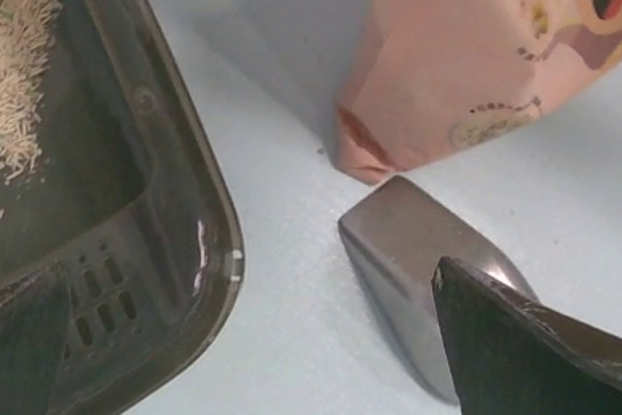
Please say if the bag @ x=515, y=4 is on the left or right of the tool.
right
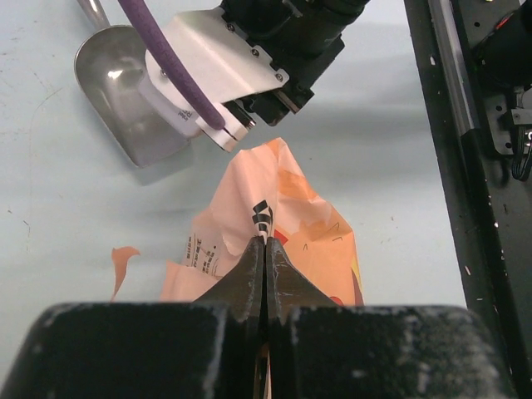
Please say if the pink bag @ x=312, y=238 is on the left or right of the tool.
right
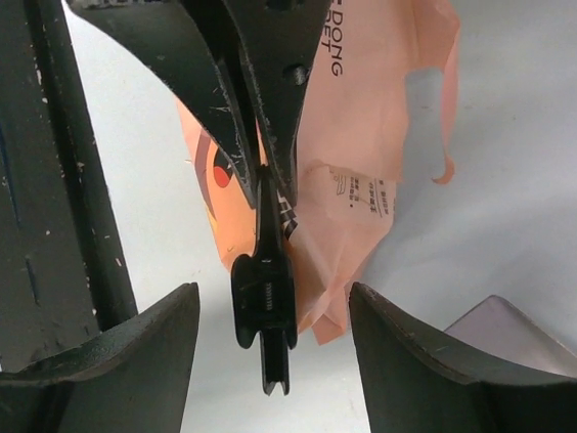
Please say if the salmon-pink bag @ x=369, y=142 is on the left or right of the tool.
right
